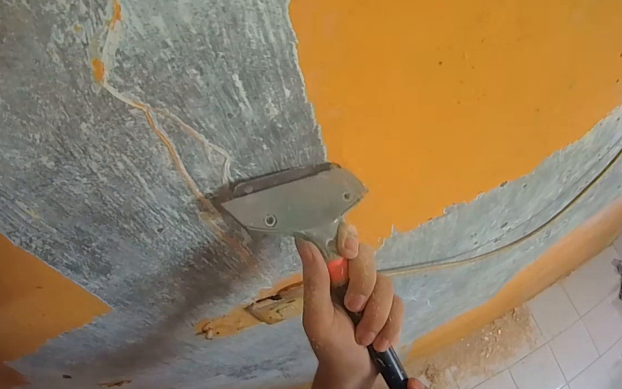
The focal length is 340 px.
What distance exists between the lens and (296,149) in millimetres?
239

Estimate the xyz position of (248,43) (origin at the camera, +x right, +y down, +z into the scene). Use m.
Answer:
(-0.034, -0.080, 0.166)

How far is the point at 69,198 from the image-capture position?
189mm

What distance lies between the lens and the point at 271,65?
0.18 m

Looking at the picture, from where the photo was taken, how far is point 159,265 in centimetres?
28.2

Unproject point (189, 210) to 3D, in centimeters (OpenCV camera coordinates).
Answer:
(-9.1, 1.1, 24.3)

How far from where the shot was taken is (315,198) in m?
0.25

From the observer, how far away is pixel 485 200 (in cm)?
42.6

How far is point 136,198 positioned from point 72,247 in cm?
8.2

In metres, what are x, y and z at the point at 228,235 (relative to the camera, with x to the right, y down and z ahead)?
(-0.071, 0.034, 0.284)

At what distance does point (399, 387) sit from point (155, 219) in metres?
0.23

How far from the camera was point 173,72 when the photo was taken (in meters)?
0.16

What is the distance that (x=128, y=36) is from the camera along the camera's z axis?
0.14 meters

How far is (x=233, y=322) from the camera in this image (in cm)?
43.9

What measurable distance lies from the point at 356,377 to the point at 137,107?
250mm
